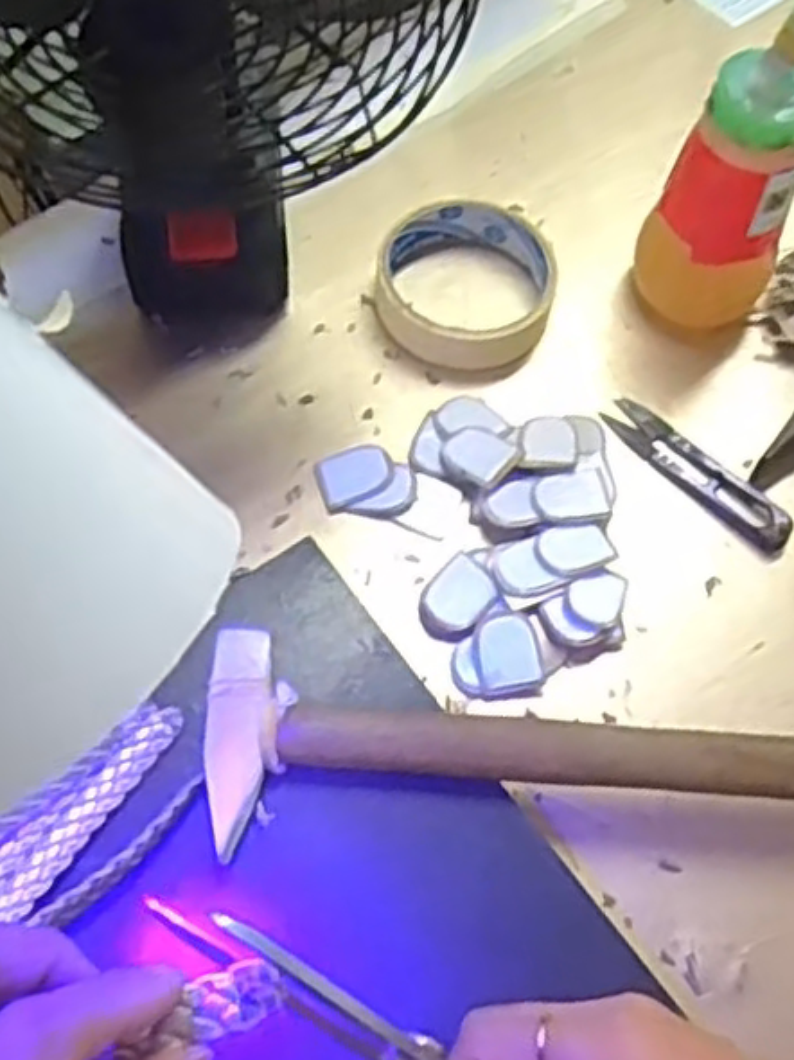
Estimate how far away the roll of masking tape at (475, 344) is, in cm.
54.9
